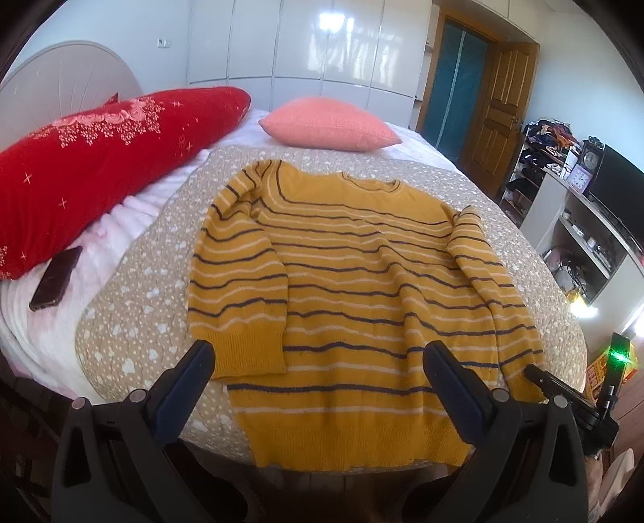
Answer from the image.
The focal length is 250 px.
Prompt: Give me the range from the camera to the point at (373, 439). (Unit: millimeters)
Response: It's roughly 173 mm from the lens.

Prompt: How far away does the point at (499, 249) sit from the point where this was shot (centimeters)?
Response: The point at (499, 249) sits about 41.8 cm away.

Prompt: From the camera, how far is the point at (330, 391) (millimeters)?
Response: I'd estimate 195 mm.

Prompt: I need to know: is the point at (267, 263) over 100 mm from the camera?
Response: yes

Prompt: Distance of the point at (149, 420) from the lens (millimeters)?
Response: 53 mm.

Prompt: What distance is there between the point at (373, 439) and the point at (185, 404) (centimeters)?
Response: 16.9 cm or so.

